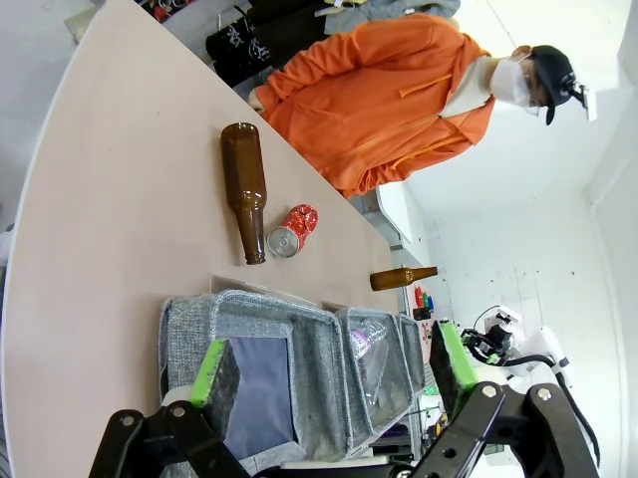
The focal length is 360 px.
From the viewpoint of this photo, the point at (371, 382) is 72.4 cm away.
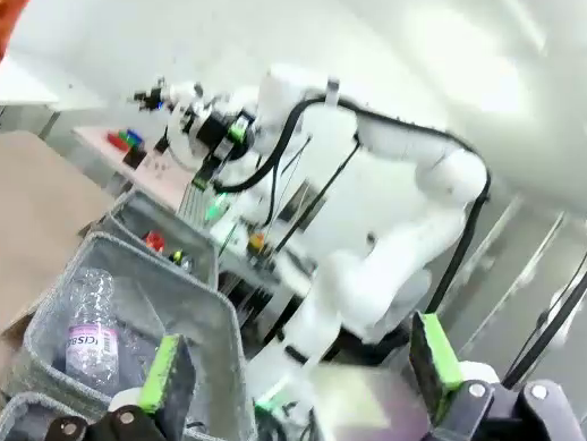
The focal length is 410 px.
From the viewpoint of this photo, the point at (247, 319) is 217.1 cm away.
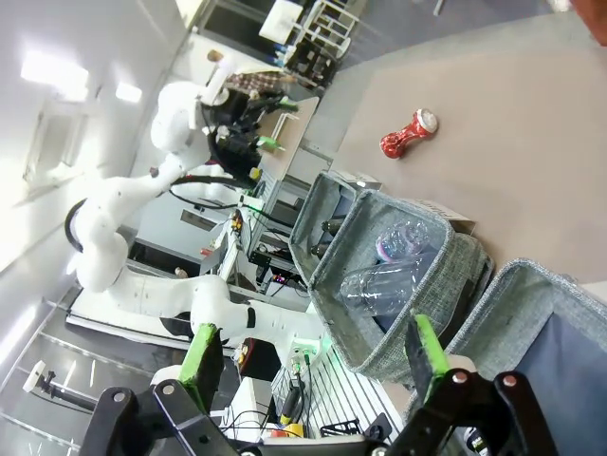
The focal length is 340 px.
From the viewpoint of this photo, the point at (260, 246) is 237.9 cm away.
